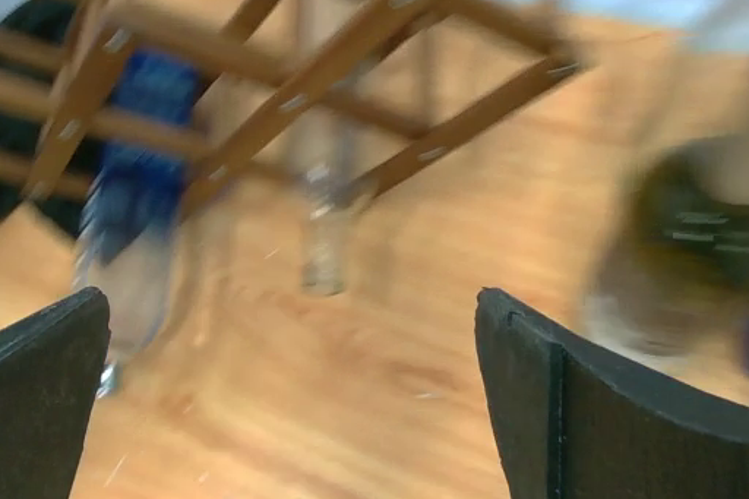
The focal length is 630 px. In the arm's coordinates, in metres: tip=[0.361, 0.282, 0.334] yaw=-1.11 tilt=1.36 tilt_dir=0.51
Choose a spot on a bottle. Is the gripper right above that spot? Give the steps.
Bottle: pixel (711, 239)
Where the gripper would land: (417, 466)
Offset right in the image ≈ 0.138 m
Offset up in the image ≈ 0.055 m
Image right, in the arm's axes = (cos(yaw), sin(yaw)) = (cos(-1.11), sin(-1.11)) = (0.445, -0.896)
Image up, in the arm's axes = (-sin(yaw), cos(yaw)) = (0.896, 0.445)
Move = offset right · image right + offset up · image up = 0.138 · (0.445, -0.896) + 0.055 · (0.896, 0.445) = (0.111, -0.099) m
Target = tip + move = (0.361, 0.282) + (0.111, -0.099) = (0.472, 0.183) m
Distance to move = √(0.111² + (-0.099)²) = 0.149 m
Lined up (within 0.02 m)? 0.149 ≥ 0.02, so no
